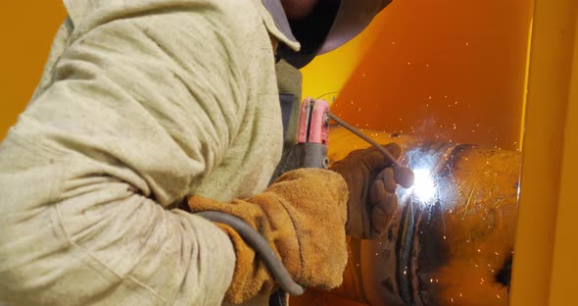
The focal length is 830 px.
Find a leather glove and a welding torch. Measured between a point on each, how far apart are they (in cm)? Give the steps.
Leather glove: pixel (372, 189), depth ≈ 124.1 cm
Welding torch: pixel (293, 161), depth ≈ 113.3 cm
Gap in the image plane ≈ 12.7 cm
Depth gap = 124.1 - 113.3 = 10.8 cm
Total distance = sqrt(gap in the image plane^2 + depth gap^2) = sqrt(12.7^2 + 10.8^2) = 16.7 cm
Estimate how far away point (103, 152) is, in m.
0.802
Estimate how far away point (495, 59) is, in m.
1.321
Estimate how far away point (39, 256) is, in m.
0.785
